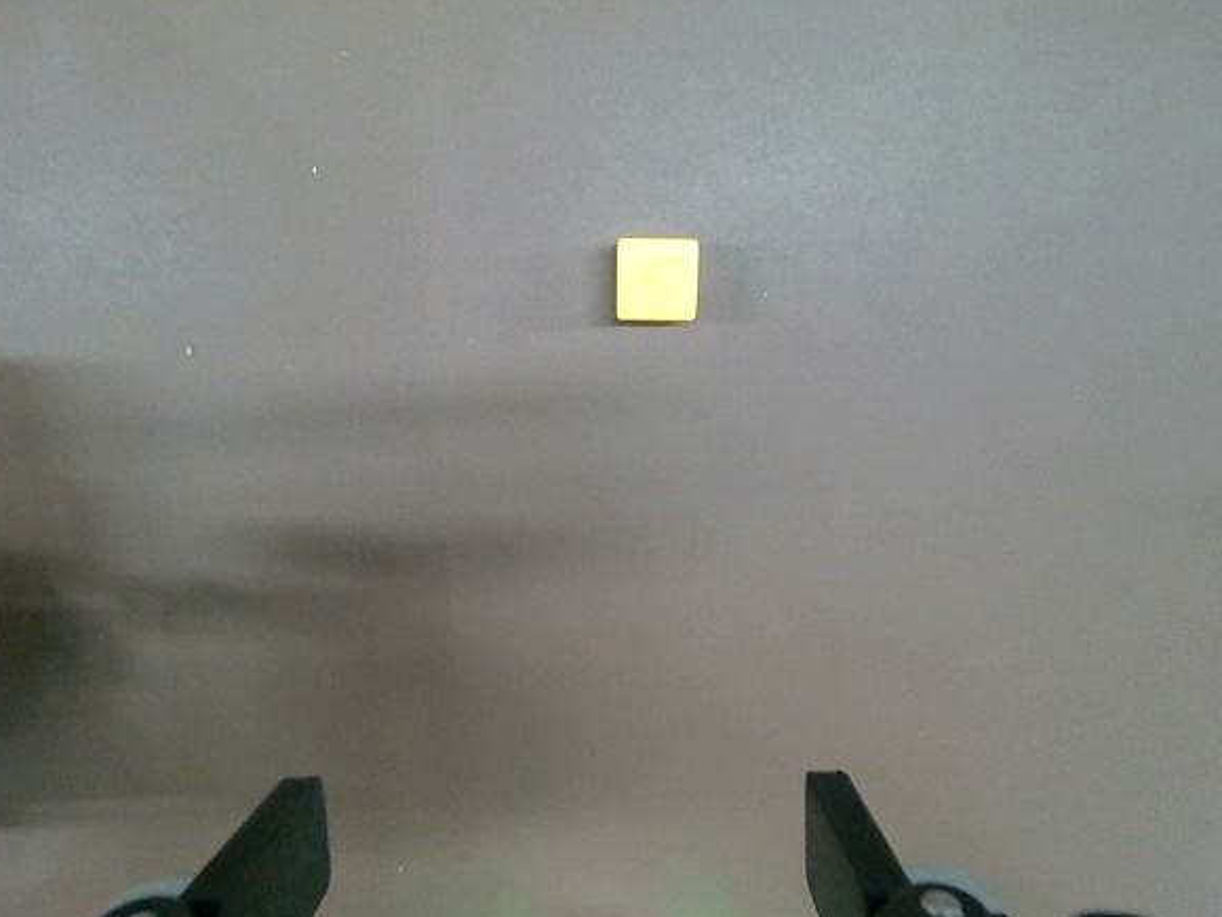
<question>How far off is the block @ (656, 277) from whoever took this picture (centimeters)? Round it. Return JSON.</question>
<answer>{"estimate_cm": 51}</answer>
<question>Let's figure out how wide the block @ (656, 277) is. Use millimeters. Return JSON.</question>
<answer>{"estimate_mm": 52}</answer>
